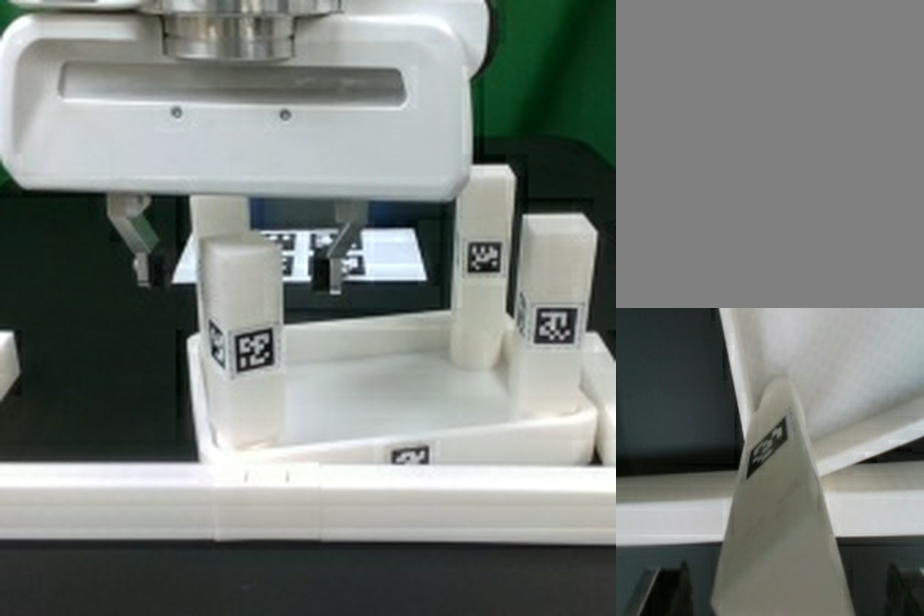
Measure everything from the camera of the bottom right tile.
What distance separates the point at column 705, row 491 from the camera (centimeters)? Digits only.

18.4

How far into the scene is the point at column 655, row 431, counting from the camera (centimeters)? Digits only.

19.1

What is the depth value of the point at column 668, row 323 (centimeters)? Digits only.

17.3

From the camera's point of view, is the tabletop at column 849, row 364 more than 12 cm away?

Yes.

